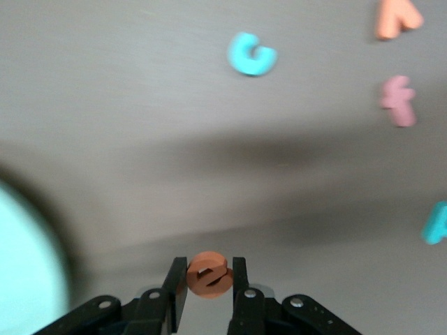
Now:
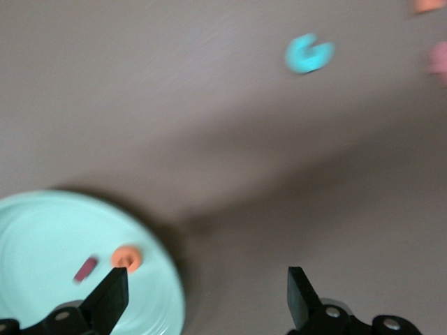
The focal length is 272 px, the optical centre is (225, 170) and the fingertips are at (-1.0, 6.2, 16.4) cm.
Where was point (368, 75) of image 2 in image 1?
[315, 94]
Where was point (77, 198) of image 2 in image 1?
out of view
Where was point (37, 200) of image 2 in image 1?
out of view
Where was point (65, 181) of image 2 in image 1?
out of view
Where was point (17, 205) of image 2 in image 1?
out of view
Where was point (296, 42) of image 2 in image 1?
[241, 38]
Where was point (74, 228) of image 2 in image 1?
out of view
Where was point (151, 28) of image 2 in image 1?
out of view
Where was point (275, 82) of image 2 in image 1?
[214, 77]
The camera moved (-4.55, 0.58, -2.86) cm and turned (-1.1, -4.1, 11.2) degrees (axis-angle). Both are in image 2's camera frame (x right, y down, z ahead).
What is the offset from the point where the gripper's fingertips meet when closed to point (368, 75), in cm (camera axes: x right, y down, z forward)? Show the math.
Match in image 1: (315, 94)
Lens distortion: small
With the camera's turn undone = (315, 94) rotated by (1.1, 4.1, -11.2) degrees = (320, 68)
Shift in x = 320 − 368 = -48 px
Pixels from centre = 320 − 225 = 95 px
Depth = (focal length × move right − pixels from centre × move ahead) / shift = (272 × (-4.55) − 95 × (-2.86)) / (-48) = (-1237.6 − (-271.7)) / (-48) = -965.9 / (-48) = 20.1 cm
Right of the camera = (x − centre x) × depth / focal length = (368 − 225) × 20.1 / 272 = 10.6 cm
Down from the camera = (y − centre y) × depth / focal length = (75 − 170) × 20.1 / 272 = -7.0 cm
From the fingertips = (right, down, depth) − fingertips = (10.6, -7.0, 20.1) − (-1.0, 6.2, 16.4) = (11.6, -13.2, 3.7) cm
Between the fingers? no
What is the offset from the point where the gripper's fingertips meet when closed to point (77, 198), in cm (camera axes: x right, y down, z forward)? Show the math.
Match in image 1: out of view, so can't triangulate
Estimated depth ≈ 20.6 cm
Right of the camera = (x − centre x) × depth / focal length = (77 − 225) × 20.6 / 272 = -11.2 cm
Down from the camera = (y − centre y) × depth / focal length = (198 − 170) × 20.6 / 272 = 2.1 cm
From the fingertips = (right, down, depth) − fingertips = (-11.2, 2.1, 20.6) − (-1.0, 6.2, 16.4) = (-10.2, -4.1, 4.2) cm
Between the fingers? no
